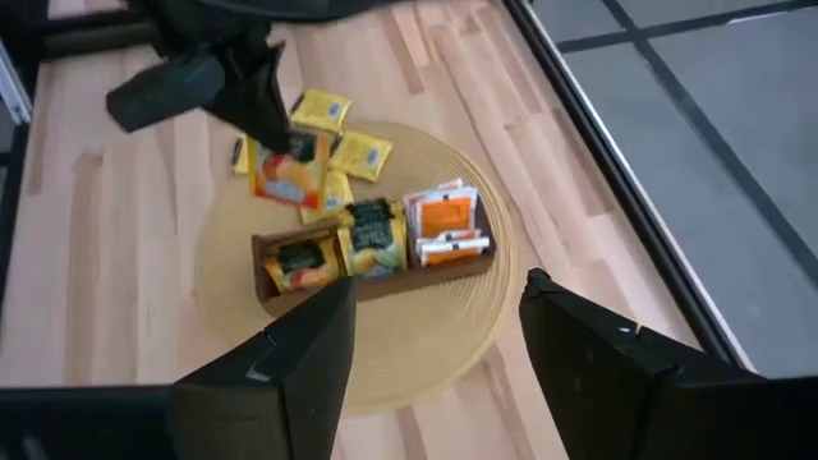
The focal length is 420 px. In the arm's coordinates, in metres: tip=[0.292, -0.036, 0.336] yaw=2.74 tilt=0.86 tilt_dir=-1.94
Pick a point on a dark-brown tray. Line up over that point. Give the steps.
Dark-brown tray: at (371, 280)
Spot straight below the gripper: (430, 412)
Gap right in the picture ≈ -0.058 m
Gap up in the picture ≈ 0.119 m
Picture right, in the arm's axes = (cos(yaw), sin(yaw)) = (cos(2.74), sin(2.74)) = (-0.920, 0.391)
Picture up, in the arm's axes = (-sin(yaw), cos(yaw)) = (-0.391, -0.920)
Move = gap right * picture right + gap up * picture up = -0.058 * (-0.920, 0.391) + 0.119 * (-0.391, -0.920) = (0.007, -0.132) m
Goal = tip + move = (0.292, -0.036) + (0.007, -0.132) = (0.299, -0.168) m
Distance to move = sqrt(0.007^2 + (-0.132)^2) = 0.132 m
Lined up already (within 0.02 m)? 0.132 >= 0.02, so no
